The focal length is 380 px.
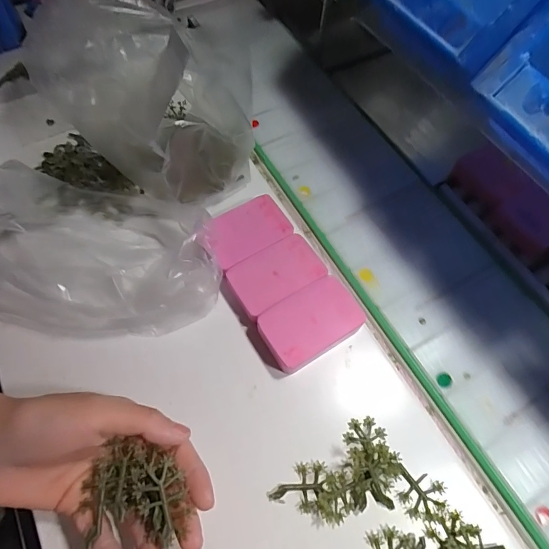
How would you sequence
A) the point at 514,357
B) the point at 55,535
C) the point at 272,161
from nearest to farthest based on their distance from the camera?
the point at 55,535
the point at 514,357
the point at 272,161

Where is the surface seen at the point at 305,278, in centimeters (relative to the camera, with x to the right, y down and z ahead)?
(2.4, 0.3, 29.4)

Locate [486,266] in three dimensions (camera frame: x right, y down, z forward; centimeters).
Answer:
(17.7, -0.7, 31.8)

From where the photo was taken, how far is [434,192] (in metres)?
0.36

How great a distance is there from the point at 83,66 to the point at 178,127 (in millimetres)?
152

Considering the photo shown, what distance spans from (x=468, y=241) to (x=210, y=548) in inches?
11.87

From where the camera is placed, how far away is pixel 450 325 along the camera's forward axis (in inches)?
11.47

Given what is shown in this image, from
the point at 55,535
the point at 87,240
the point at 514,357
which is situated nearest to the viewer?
the point at 55,535

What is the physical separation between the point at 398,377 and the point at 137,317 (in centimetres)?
19.7

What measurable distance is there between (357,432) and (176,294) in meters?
0.16

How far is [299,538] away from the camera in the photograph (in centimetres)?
23.6

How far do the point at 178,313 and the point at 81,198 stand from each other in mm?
144

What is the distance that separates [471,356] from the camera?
28.2cm

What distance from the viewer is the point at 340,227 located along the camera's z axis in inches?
12.81

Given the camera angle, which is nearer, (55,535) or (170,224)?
(55,535)

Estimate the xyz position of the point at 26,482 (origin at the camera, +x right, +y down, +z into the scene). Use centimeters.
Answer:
(-13.3, 11.2, 20.6)

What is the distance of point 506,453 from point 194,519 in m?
0.20

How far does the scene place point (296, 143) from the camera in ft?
1.21

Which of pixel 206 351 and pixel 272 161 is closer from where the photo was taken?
pixel 206 351

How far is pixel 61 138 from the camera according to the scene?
378 millimetres

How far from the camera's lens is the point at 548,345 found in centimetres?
28.6

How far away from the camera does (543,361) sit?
280 millimetres

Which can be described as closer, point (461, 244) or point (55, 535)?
point (55, 535)
